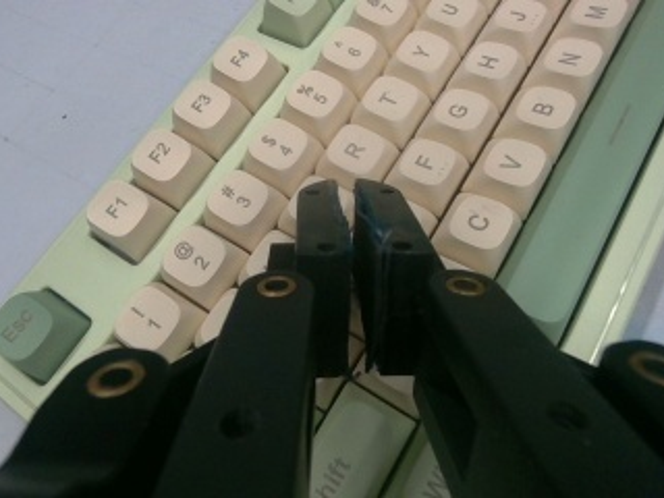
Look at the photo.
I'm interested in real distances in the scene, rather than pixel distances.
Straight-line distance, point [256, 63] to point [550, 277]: 10 centimeters.
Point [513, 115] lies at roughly 12 centimeters from the camera.
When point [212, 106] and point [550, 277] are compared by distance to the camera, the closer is point [550, 277].
